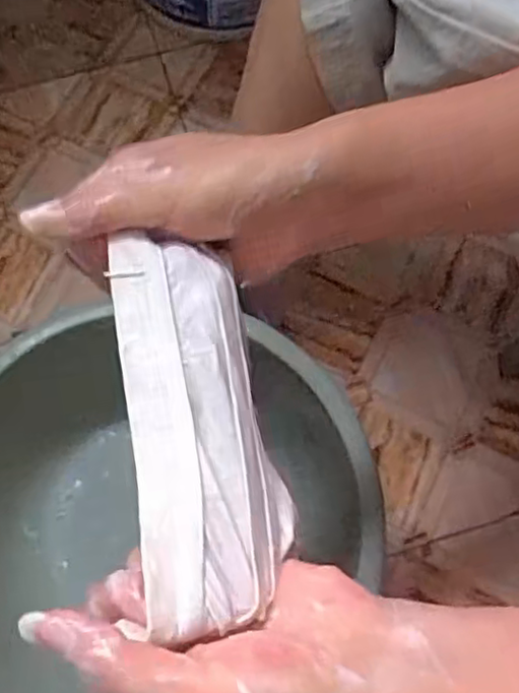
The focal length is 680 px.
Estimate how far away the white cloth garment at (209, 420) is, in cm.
27.4
